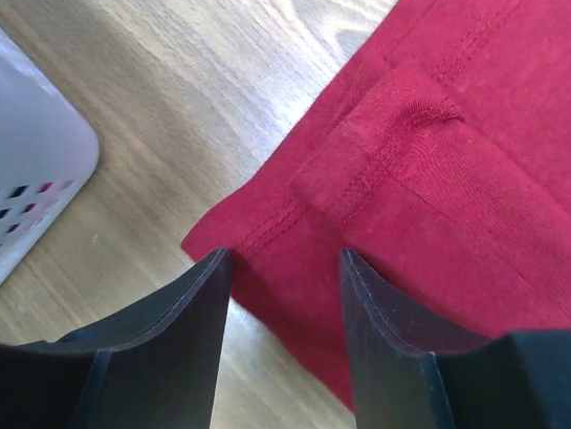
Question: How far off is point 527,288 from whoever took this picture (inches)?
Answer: about 5.5 inches

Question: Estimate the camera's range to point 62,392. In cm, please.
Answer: about 5.1 centimeters

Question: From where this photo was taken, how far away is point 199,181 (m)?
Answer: about 0.177 meters

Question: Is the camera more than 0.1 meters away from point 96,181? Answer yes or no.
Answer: yes

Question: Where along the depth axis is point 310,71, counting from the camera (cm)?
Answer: about 16.6 centimeters

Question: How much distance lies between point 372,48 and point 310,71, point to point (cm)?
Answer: about 2.6 centimeters

